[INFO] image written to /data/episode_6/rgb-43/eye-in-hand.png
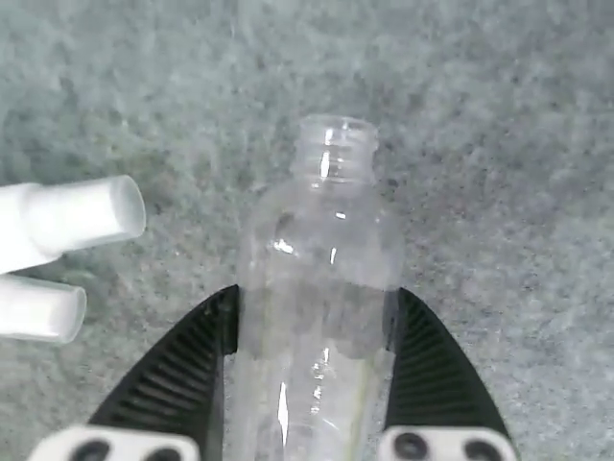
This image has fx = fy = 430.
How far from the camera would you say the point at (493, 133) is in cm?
11.8 centimetres

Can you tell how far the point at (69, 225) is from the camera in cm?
11.0 centimetres

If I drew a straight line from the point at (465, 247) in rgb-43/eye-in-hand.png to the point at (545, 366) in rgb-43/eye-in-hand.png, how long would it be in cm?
5.6 centimetres

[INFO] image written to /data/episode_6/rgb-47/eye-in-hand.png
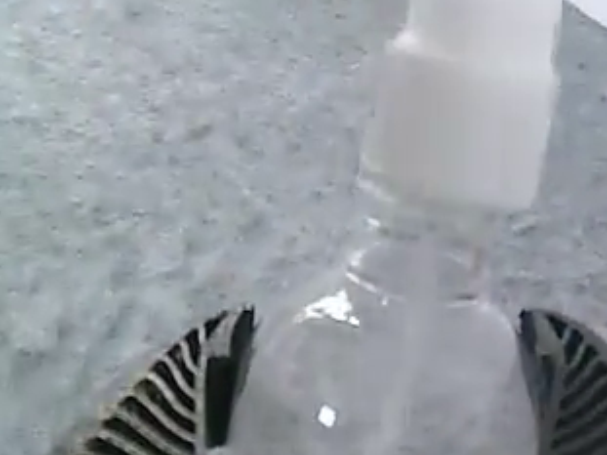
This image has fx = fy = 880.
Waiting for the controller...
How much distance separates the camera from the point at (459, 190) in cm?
11.2 centimetres

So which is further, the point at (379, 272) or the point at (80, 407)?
the point at (80, 407)

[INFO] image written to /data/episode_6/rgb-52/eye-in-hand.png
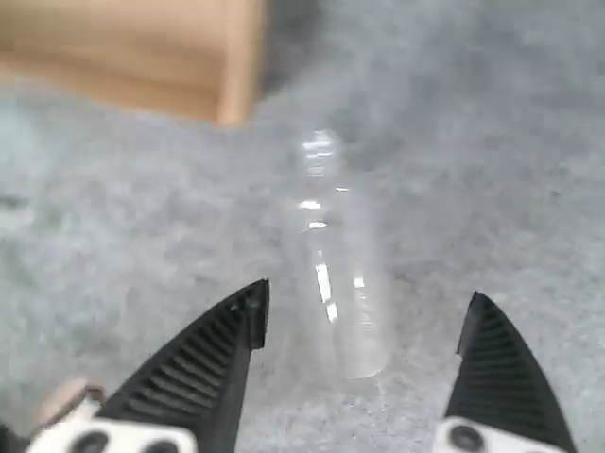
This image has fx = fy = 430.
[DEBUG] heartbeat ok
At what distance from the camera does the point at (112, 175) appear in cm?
20.3 centimetres

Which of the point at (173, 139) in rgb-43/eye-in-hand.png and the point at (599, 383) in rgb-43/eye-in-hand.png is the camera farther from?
the point at (599, 383) in rgb-43/eye-in-hand.png

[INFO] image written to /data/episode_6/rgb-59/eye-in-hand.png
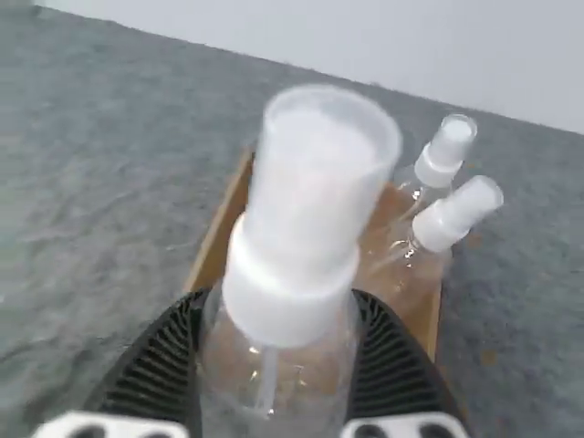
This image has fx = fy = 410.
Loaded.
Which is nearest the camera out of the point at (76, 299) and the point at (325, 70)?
the point at (76, 299)

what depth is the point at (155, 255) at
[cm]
31.8 centimetres

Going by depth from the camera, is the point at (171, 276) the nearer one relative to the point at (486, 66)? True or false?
true

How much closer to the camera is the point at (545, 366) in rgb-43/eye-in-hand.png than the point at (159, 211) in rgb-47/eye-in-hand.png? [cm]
18.9 centimetres

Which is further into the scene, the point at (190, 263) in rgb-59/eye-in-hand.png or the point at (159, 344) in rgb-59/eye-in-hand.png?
the point at (190, 263) in rgb-59/eye-in-hand.png

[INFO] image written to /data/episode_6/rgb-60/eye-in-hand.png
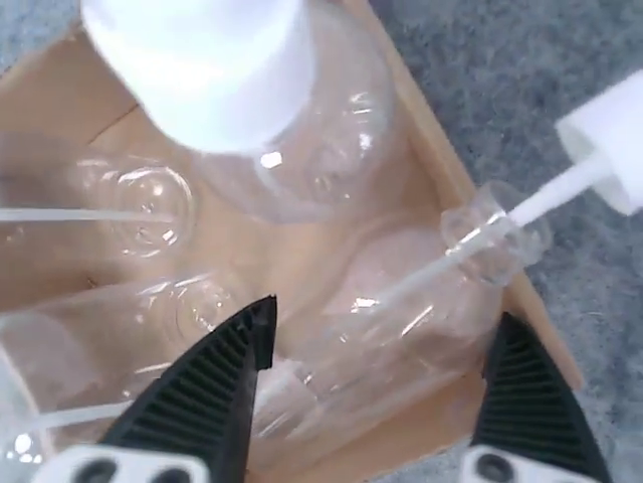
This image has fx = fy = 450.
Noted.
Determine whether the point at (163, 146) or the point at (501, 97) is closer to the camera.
the point at (501, 97)

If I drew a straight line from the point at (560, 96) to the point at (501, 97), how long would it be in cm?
2.0 centimetres

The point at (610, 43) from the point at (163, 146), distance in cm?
17.4 centimetres

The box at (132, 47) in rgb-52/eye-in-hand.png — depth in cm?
18.8 centimetres

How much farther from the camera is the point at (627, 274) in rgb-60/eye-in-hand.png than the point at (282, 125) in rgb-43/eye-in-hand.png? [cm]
4.5 centimetres

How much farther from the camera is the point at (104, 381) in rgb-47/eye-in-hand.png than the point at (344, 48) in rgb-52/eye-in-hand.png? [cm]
10.2 centimetres

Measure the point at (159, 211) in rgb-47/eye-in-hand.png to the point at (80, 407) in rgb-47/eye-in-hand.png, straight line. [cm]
8.8 centimetres

